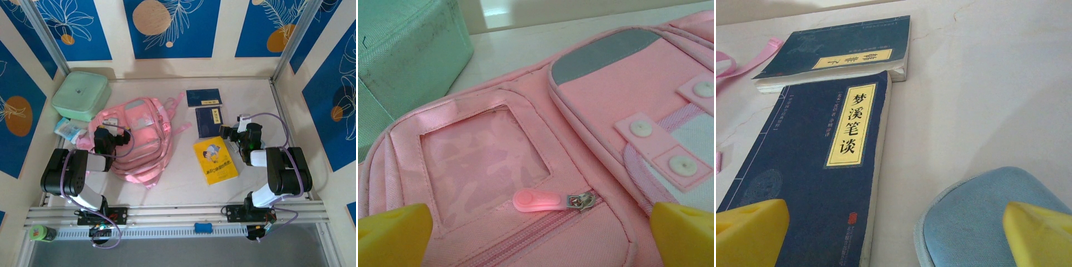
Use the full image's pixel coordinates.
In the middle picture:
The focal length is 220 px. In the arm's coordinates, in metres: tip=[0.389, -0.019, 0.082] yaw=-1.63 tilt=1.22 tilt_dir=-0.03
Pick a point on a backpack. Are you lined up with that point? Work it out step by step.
Backpack: at (602, 94)
Spot straight below the gripper: (544, 233)
Gap right in the image ≈ 0.048 m
Gap up in the image ≈ 0.100 m
Image right, in the arm's axes = (cos(yaw), sin(yaw)) = (cos(-1.63), sin(-1.63)) = (-0.059, -0.998)
Image up, in the arm's axes = (-sin(yaw), cos(yaw)) = (0.998, -0.059)
Move = gap right × image right + gap up × image up = 0.048 × (-0.059, -0.998) + 0.100 × (0.998, -0.059) = (0.097, -0.054) m
New position = tip + move = (0.389, -0.019) + (0.097, -0.054) = (0.486, -0.073) m
Length of the move = √(0.097² + (-0.054)²) = 0.111 m
Lined up (within 0.02 m)? 0.111 ≥ 0.02, so no
